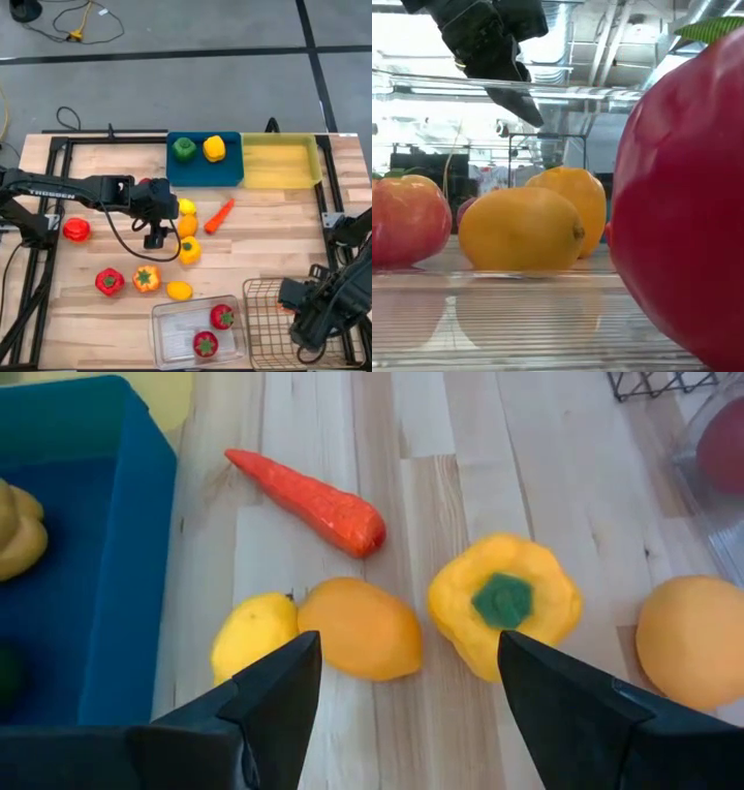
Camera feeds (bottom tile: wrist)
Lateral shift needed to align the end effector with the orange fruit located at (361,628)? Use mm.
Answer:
18 mm to the left
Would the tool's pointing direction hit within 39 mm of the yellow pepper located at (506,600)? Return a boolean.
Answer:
False
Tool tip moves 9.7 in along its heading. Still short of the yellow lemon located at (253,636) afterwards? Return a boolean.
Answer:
False
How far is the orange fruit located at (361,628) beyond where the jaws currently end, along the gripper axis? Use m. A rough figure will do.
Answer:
About 0.09 m
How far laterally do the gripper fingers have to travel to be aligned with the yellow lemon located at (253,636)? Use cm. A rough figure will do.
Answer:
8 cm to the left
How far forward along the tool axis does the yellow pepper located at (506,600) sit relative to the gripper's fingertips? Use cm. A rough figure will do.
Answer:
About 7 cm
